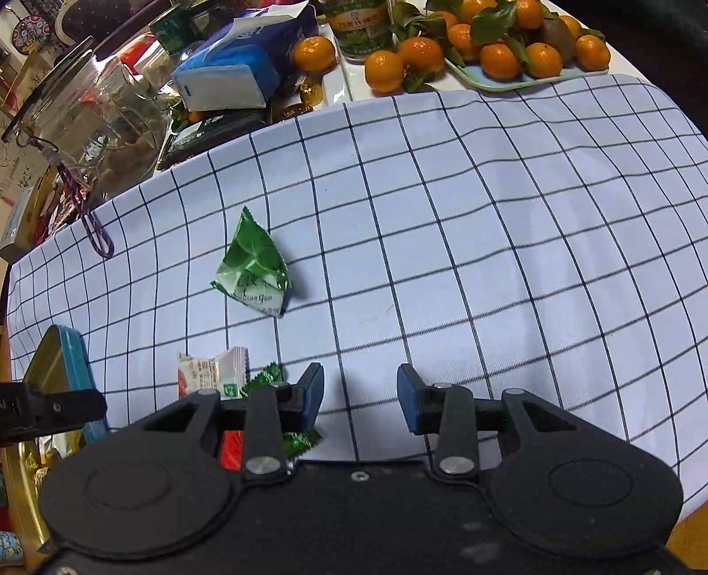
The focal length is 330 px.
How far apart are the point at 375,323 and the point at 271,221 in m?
0.120

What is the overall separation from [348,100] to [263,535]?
30.3 cm

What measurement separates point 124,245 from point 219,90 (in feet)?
0.600

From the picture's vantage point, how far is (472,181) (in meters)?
0.221

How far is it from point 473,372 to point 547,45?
0.306 m

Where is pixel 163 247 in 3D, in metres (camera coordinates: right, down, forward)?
(-0.188, -0.040, 0.270)

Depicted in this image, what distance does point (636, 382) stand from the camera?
147 millimetres

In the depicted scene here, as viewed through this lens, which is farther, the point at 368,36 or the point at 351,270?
the point at 368,36

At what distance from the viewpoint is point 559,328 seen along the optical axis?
0.568 ft

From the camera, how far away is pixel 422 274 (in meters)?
0.207

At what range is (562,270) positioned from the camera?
0.184 meters

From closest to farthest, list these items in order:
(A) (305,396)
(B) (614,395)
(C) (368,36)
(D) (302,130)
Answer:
(A) (305,396) → (B) (614,395) → (D) (302,130) → (C) (368,36)

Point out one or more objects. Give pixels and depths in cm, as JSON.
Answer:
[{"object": "jar", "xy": [360, 26], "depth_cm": 25.7}]

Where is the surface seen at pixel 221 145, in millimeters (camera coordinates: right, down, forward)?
(-122, -126, 248)

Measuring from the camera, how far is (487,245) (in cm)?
20.2

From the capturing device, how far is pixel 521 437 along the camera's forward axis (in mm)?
62

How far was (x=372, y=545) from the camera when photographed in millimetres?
38
